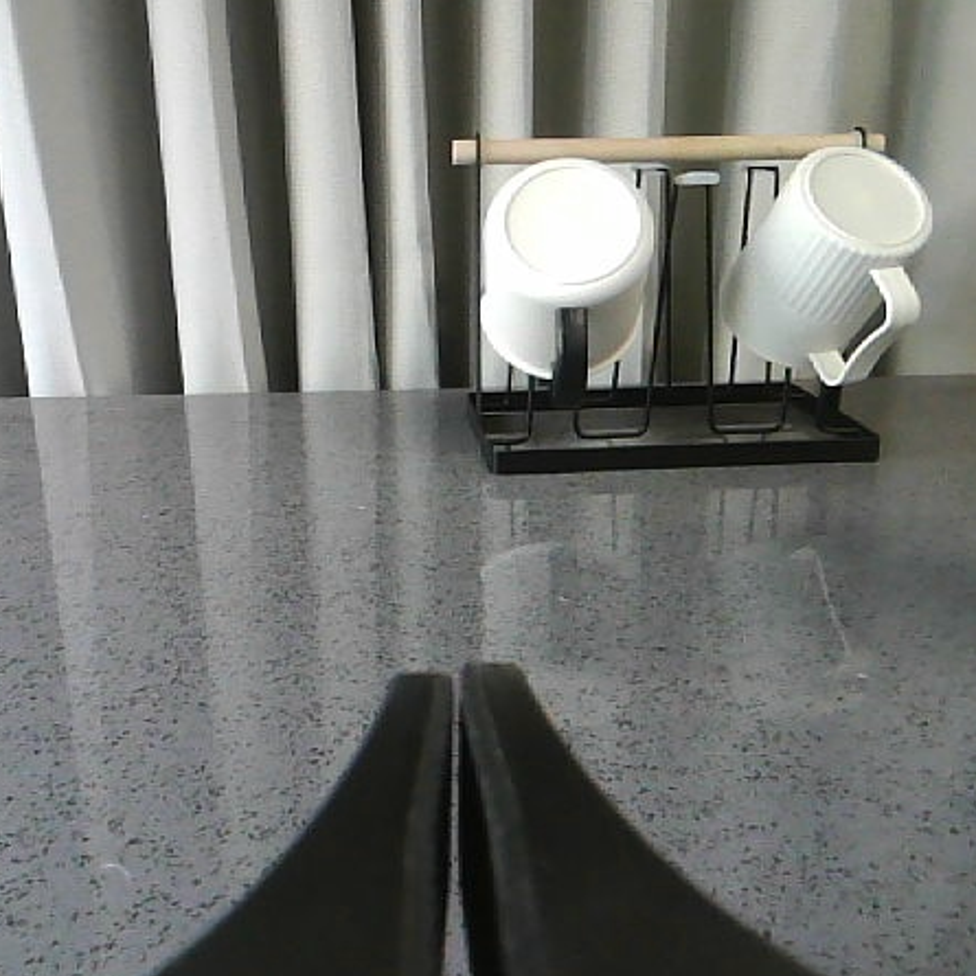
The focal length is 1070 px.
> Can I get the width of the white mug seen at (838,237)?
9.2cm
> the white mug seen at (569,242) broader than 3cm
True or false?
true
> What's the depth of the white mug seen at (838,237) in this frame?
53.6cm
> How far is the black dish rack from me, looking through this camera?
71.0cm
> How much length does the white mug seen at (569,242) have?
12.5cm
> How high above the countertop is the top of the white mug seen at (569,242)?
16.2cm
